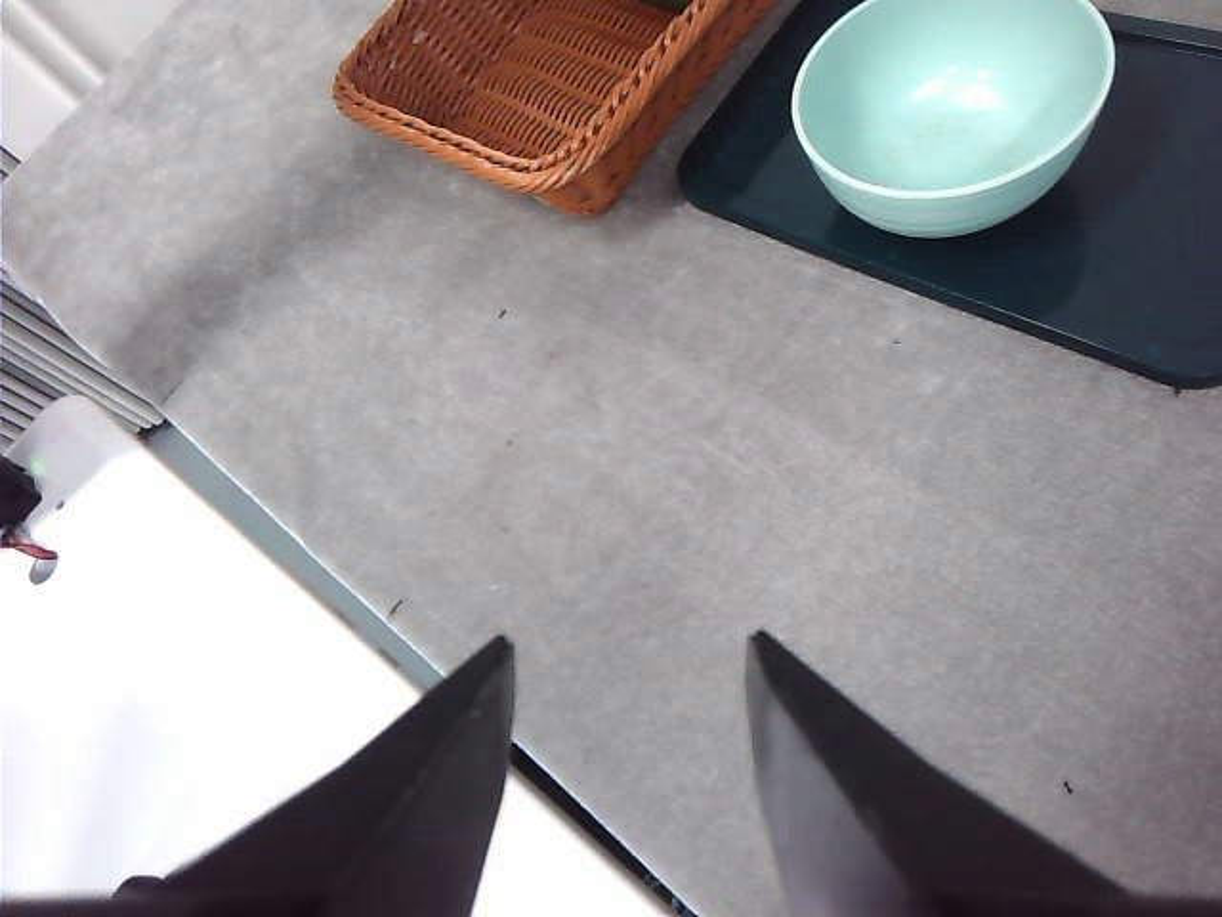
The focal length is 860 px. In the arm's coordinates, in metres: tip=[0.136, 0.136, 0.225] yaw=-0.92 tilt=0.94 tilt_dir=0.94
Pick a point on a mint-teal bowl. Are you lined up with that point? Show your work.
Mint-teal bowl: at (951, 106)
Going straight down, the gripper lands at: (850, 828)
Offset right in the picture: about 0.085 m
Offset up in the picture: about 0.298 m
Picture right, in the arm's axes = (cos(yaw), sin(yaw)) = (cos(-0.92), sin(-0.92)) = (0.606, -0.796)
Picture up, in the arm's axes = (-sin(yaw), cos(yaw)) = (0.796, 0.606)
Move = offset right * picture right + offset up * picture up = 0.085 * (0.606, -0.796) + 0.298 * (0.796, 0.606) = (0.289, 0.113) m
New position = tip + move = (0.136, 0.136) + (0.289, 0.113) = (0.425, 0.249) m
Distance to move = sqrt(0.289^2 + 0.113^2) = 0.310 m
Lined up (within 0.02 m)? 0.310 >= 0.02, so no
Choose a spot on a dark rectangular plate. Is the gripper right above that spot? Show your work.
Dark rectangular plate: at (1127, 268)
Going straight down, the gripper lands at: (850, 828)
Offset right in the picture: about 0.133 m
Offset up in the picture: about 0.199 m
Picture right, in the arm's axes = (cos(yaw), sin(yaw)) = (cos(-0.92), sin(-0.92)) = (0.606, -0.796)
Picture up, in the arm's axes = (-sin(yaw), cos(yaw)) = (0.796, 0.606)
Move = offset right * picture right + offset up * picture up = 0.133 * (0.606, -0.796) + 0.199 * (0.796, 0.606) = (0.239, 0.015) m
New position = tip + move = (0.136, 0.136) + (0.239, 0.015) = (0.375, 0.151) m
Distance to move = sqrt(0.239^2 + 0.015^2) = 0.239 m
Lined up (within 0.02 m)? 0.239 >= 0.02, so no
